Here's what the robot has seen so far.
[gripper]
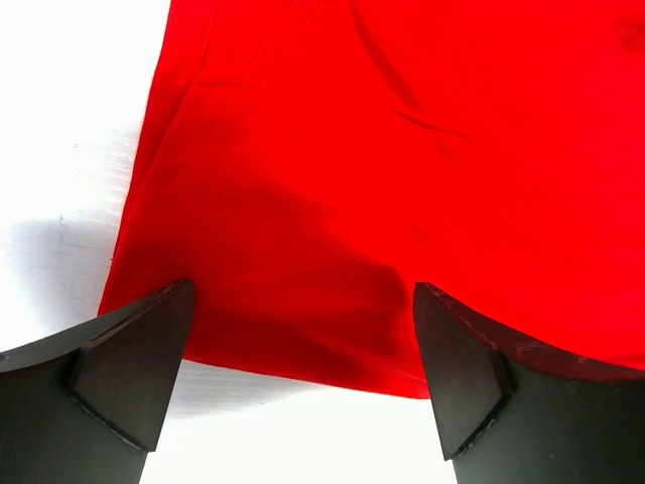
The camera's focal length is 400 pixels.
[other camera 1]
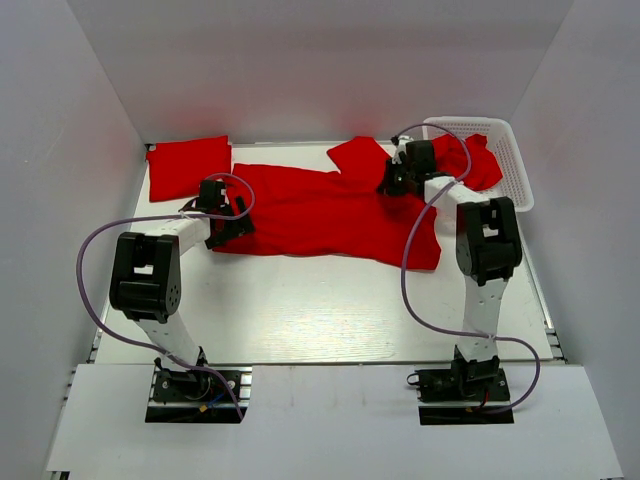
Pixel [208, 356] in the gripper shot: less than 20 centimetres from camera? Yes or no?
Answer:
Yes
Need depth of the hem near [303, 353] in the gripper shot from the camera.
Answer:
Depth: 17.0 centimetres.
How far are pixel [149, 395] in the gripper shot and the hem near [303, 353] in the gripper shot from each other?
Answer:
About 7.1 centimetres.
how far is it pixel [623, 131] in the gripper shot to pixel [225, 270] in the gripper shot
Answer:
~18.2 centimetres
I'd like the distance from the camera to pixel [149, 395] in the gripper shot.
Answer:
Approximately 11.4 centimetres.
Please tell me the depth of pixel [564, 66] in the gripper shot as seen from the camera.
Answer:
I'd say 15.8 centimetres.
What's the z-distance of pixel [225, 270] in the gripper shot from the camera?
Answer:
Maybe 15.4 centimetres.
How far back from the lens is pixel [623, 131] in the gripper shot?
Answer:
17.2 centimetres from the camera.
